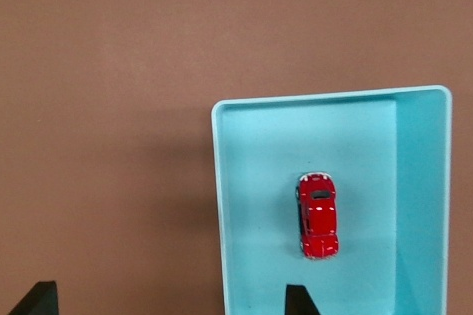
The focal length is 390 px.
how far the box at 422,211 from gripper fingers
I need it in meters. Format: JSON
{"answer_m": 0.383}

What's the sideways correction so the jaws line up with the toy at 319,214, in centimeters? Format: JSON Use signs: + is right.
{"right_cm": 15.8}

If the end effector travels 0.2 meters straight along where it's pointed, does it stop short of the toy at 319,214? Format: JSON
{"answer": true}

